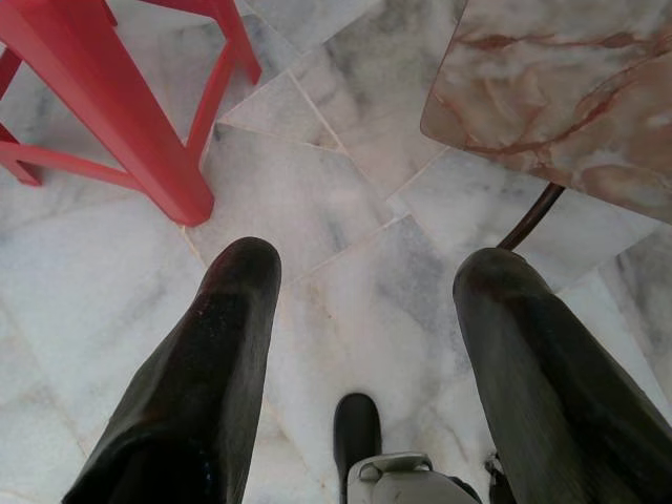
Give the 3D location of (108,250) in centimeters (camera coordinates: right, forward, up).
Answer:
(-37.2, 68.9, -0.2)

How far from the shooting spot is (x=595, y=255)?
0.723 m

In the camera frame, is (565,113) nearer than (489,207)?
Yes

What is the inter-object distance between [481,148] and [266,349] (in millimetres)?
452

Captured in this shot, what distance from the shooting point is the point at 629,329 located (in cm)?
69.4

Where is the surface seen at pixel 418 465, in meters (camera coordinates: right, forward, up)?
(0.080, 0.410, -0.211)

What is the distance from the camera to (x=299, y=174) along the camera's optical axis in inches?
29.01

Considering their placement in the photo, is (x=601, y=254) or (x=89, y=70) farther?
(x=601, y=254)

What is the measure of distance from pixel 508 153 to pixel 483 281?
434 mm

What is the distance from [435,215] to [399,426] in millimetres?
346

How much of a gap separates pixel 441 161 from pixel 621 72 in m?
0.418

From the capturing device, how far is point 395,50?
2.687 ft

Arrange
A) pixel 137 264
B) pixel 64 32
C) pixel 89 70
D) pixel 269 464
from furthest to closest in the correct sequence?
1. pixel 137 264
2. pixel 269 464
3. pixel 89 70
4. pixel 64 32

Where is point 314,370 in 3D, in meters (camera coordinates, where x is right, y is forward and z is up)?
(-0.035, 0.654, -0.187)

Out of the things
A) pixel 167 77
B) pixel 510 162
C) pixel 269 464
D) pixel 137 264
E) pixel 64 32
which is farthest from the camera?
pixel 167 77

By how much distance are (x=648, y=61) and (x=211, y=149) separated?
2.047 feet

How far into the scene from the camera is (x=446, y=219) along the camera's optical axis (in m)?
0.725

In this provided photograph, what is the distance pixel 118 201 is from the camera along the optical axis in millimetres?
711

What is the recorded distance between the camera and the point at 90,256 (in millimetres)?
686

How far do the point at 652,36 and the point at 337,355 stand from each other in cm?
53.0

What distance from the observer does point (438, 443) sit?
635mm

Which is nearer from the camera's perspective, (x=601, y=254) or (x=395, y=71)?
(x=601, y=254)

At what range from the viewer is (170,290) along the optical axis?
675 mm
